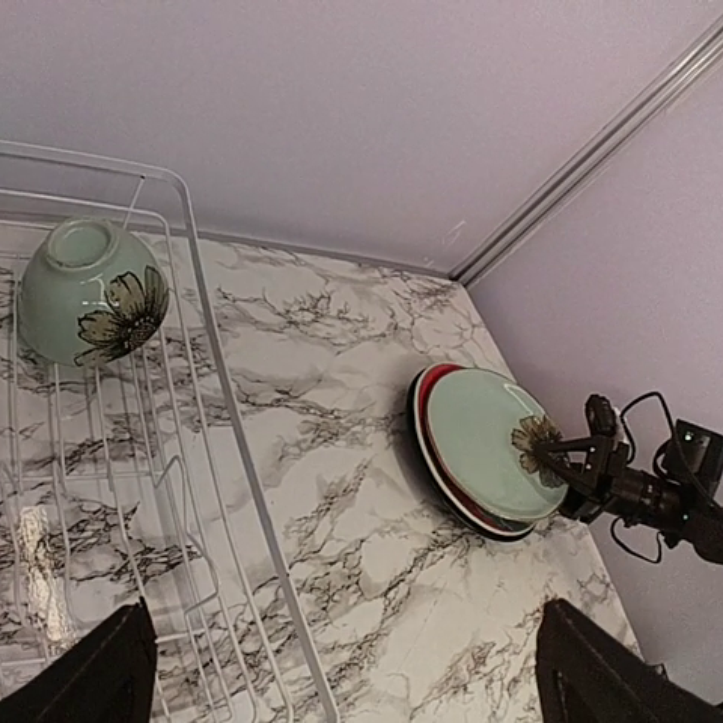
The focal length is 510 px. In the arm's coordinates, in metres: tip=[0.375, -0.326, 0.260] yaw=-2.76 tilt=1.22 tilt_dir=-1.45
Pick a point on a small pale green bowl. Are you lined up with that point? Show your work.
Small pale green bowl: pixel (94, 294)
Where the gripper would land, going straight down: (113, 680)
Offset right in the picture ~ -0.081 m
Offset up in the picture ~ 0.215 m
Picture right, in the arm's axes = (cos(yaw), sin(yaw)) = (cos(-2.76), sin(-2.76)) = (-0.928, -0.372)
Picture up, in the arm's axes = (-sin(yaw), cos(yaw)) = (0.372, -0.928)
Move = offset right * picture right + offset up * picture up = -0.081 * (-0.928, -0.372) + 0.215 * (0.372, -0.928) = (0.155, -0.169) m
Goal = tip + move = (0.375, -0.326) + (0.155, -0.169) = (0.530, -0.495) m
Length of the move = sqrt(0.155**2 + (-0.169)**2) = 0.229 m
Lined up (within 0.02 m)? 0.229 >= 0.02, so no
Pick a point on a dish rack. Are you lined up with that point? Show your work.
Dish rack: pixel (30, 496)
Where the gripper would land, going straight down: (113, 680)
Offset right in the picture ~ -0.078 m
Offset up in the picture ~ 0.104 m
Picture right, in the arm's axes = (cos(yaw), sin(yaw)) = (cos(-2.76), sin(-2.76)) = (-0.928, -0.372)
Picture up, in the arm's axes = (-sin(yaw), cos(yaw)) = (0.372, -0.928)
Move = offset right * picture right + offset up * picture up = -0.078 * (-0.928, -0.372) + 0.104 * (0.372, -0.928) = (0.111, -0.067) m
Goal = tip + move = (0.375, -0.326) + (0.111, -0.067) = (0.486, -0.393) m
Length of the move = sqrt(0.111**2 + (-0.067)**2) = 0.130 m
Lined up (within 0.02 m)? 0.130 >= 0.02, so no
